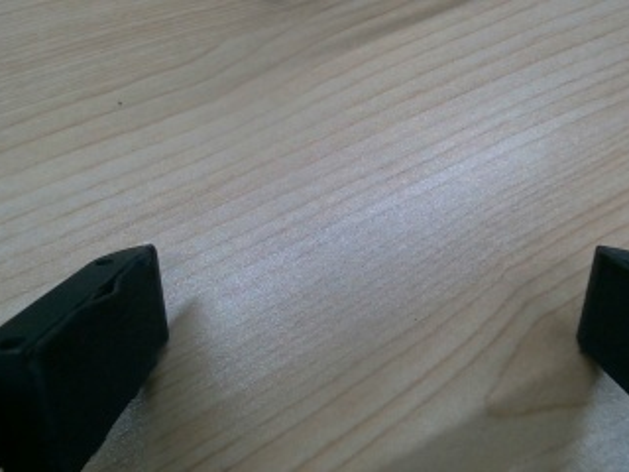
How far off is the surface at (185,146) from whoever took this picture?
12.3 cm
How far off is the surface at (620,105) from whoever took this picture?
12.6 cm
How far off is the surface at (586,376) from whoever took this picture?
9.2 cm
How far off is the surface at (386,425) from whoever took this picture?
9.0 cm
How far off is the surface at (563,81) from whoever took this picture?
13.0 cm
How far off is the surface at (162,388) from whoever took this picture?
9.5 cm
